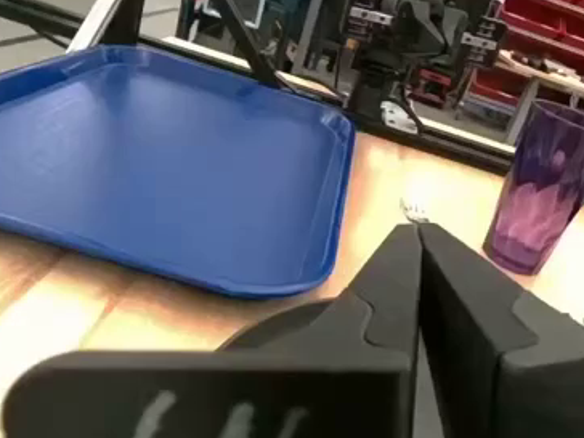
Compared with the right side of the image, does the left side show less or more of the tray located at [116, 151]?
more
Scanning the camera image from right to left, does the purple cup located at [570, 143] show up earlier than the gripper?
yes
